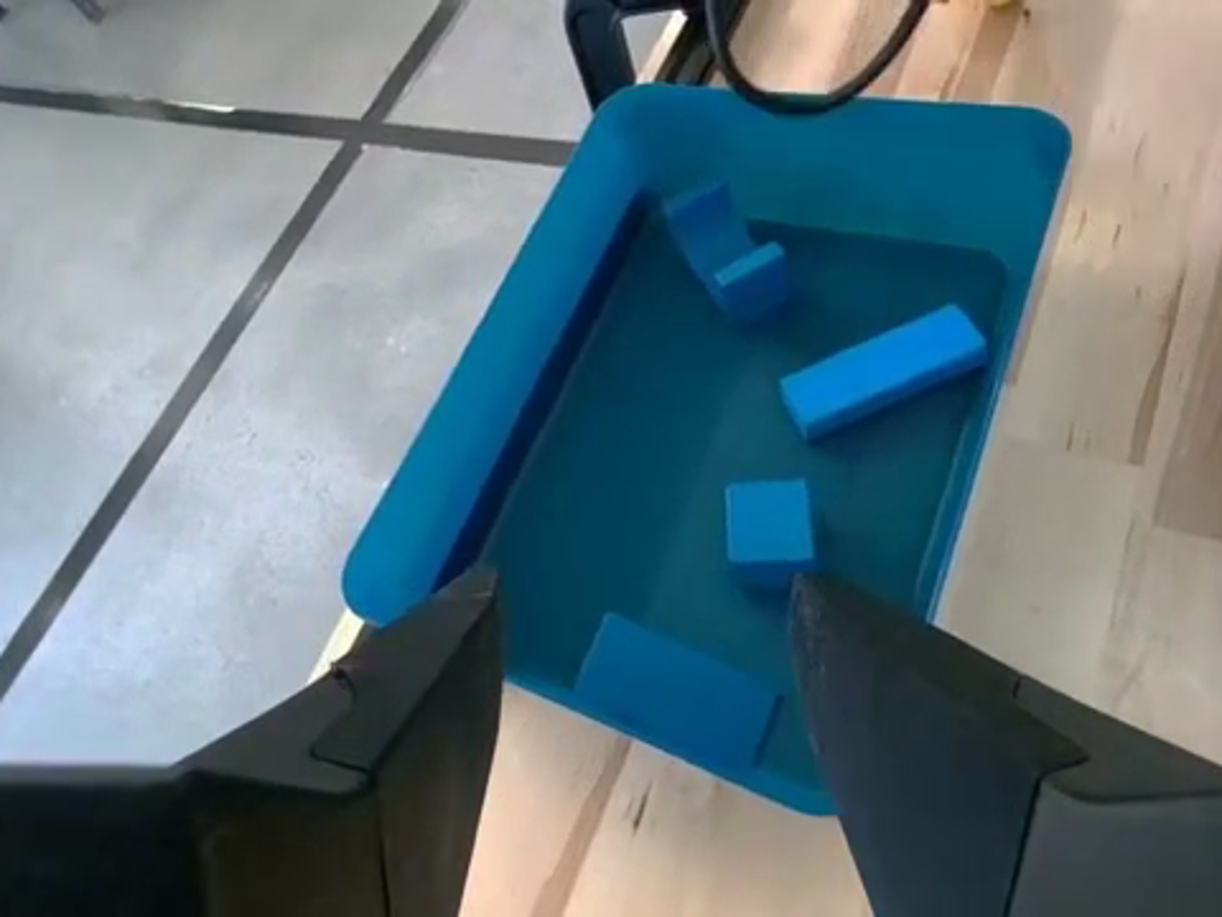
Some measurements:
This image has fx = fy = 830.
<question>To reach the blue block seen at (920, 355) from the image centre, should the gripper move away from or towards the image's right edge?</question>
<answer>Towards</answer>
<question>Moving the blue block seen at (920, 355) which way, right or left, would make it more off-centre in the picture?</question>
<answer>Right</answer>
